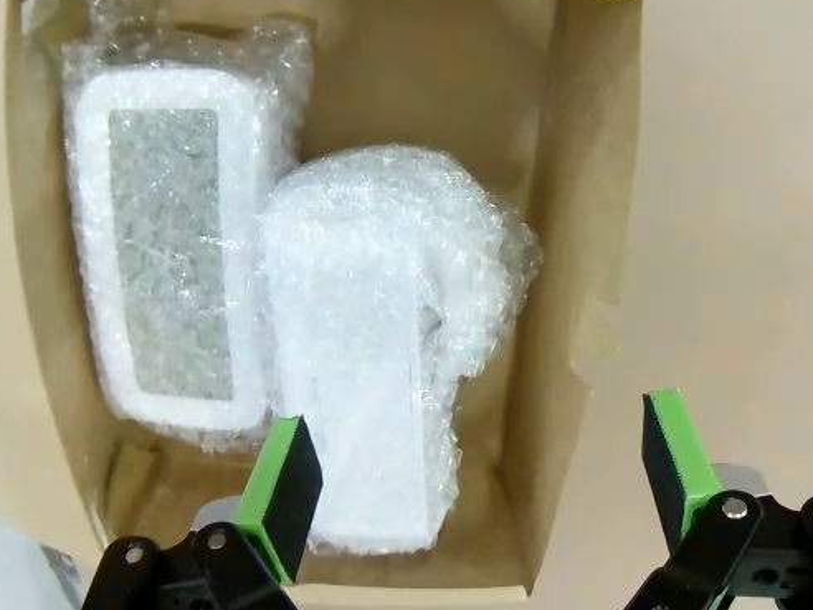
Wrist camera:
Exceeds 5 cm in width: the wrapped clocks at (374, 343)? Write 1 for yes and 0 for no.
1
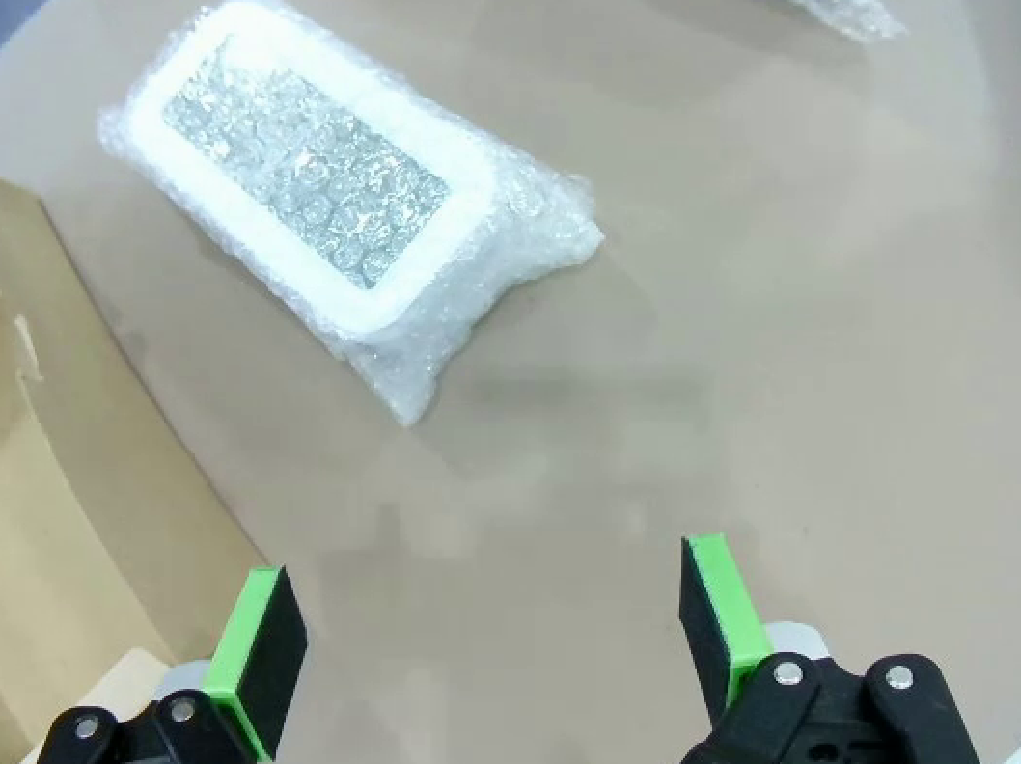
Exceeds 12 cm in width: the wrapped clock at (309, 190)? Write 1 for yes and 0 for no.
0
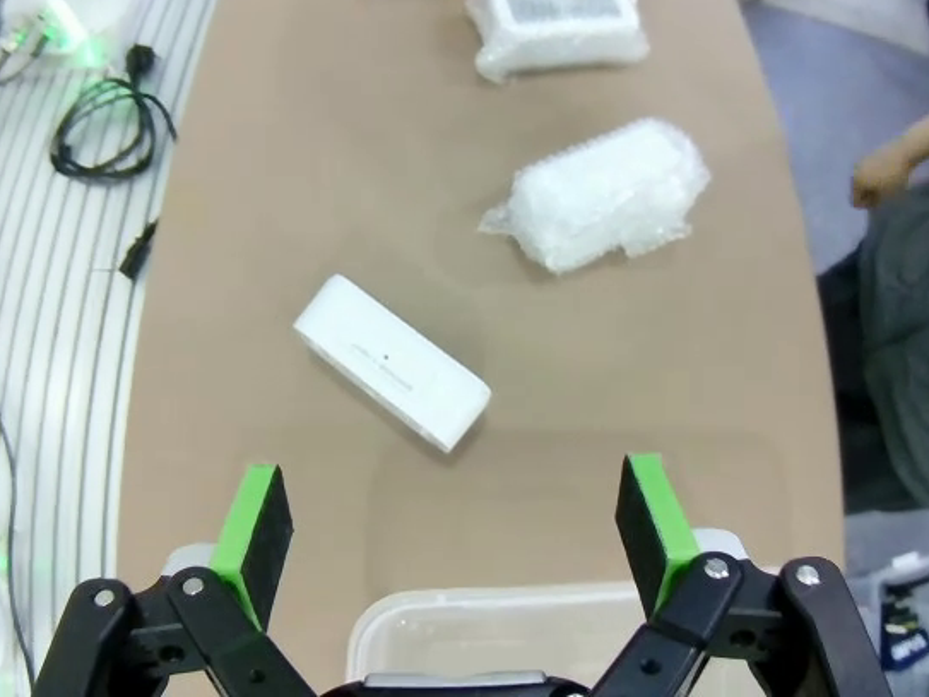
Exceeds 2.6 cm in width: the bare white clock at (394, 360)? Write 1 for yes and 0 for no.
1
